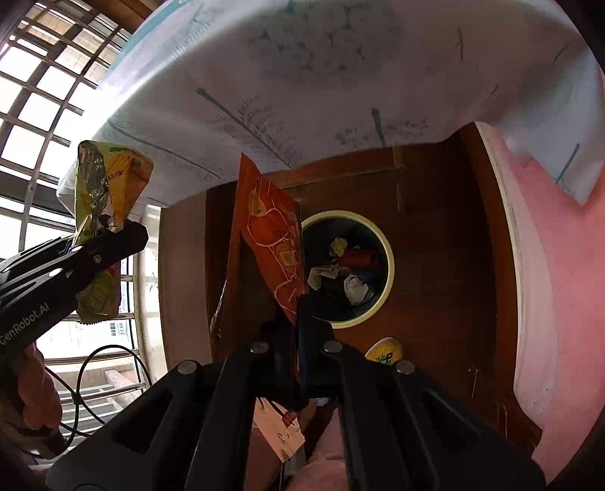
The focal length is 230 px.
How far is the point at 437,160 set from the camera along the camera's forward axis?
2.072 ft

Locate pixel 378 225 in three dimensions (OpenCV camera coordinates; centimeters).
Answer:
(23.1, -5.9, 68.2)

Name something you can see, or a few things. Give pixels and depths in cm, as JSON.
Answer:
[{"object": "round cream-rimmed trash bin", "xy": [382, 242], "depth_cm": 44.4}, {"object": "orange snack bag", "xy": [274, 235], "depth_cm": 11.0}]

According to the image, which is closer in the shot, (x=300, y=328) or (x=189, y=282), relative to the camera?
(x=300, y=328)

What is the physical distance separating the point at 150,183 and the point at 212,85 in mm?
172

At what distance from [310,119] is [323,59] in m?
0.055

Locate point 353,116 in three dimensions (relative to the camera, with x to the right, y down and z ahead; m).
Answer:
(0.037, -0.092, 0.146)

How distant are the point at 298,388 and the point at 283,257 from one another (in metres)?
0.060

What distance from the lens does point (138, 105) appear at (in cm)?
10.9

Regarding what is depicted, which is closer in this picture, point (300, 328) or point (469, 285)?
point (300, 328)

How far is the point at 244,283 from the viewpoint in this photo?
0.105 m

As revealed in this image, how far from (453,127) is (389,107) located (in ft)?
0.217

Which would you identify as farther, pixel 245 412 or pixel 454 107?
pixel 454 107

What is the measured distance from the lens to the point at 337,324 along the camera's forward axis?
454mm

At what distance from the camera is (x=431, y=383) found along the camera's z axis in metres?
0.058

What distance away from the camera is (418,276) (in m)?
0.623

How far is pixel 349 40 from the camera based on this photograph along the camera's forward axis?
0.267 ft

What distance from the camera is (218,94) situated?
0.115 meters
